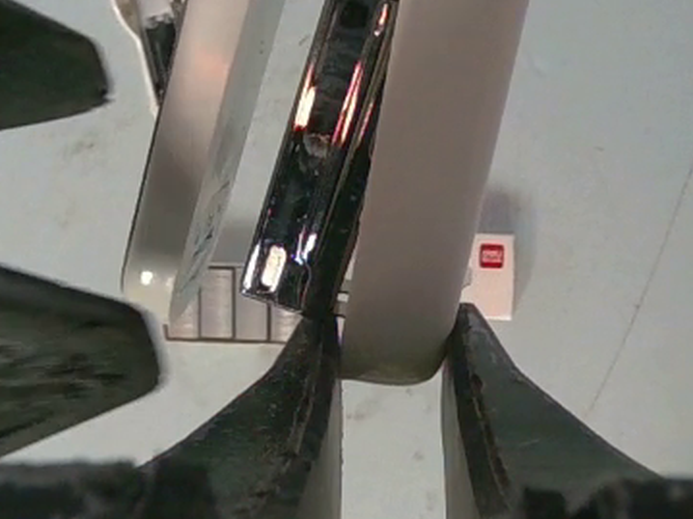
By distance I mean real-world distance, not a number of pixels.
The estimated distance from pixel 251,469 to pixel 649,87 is 10.1 inches.
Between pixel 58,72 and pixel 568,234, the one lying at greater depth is pixel 568,234.
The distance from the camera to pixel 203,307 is 12.6 inches.
